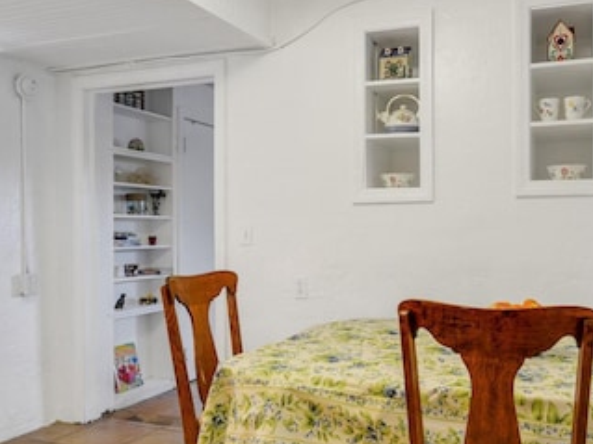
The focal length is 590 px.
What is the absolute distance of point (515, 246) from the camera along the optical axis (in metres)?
2.71

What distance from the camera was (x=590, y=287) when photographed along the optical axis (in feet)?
8.41

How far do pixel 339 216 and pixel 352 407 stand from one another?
60.7 inches

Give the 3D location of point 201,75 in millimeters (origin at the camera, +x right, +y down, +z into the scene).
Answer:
(-527, -836, 3463)

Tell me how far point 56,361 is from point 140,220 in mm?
1185

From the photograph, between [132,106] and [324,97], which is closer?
[324,97]

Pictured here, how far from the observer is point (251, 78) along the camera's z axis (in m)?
3.34

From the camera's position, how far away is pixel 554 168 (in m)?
2.68

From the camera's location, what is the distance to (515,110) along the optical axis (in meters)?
2.72

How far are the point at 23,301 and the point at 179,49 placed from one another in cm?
175

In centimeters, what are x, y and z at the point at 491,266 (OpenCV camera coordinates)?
(94, 22, 275)

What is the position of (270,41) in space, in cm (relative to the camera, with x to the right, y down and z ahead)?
(-13, -98, 327)

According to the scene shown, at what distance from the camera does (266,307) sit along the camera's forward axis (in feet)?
10.7

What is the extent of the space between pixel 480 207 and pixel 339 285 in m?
0.83

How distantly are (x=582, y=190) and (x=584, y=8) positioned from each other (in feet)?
2.84

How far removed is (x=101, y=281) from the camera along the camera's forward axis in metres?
3.81

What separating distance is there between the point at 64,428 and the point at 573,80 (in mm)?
3479

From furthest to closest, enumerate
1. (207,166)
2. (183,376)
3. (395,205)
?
(207,166)
(395,205)
(183,376)

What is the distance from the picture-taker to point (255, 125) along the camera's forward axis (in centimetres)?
331

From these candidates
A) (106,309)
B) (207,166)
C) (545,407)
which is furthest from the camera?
(207,166)

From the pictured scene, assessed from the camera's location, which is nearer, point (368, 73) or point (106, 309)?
point (368, 73)

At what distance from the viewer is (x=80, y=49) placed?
338 centimetres

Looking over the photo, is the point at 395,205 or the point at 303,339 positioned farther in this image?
the point at 395,205
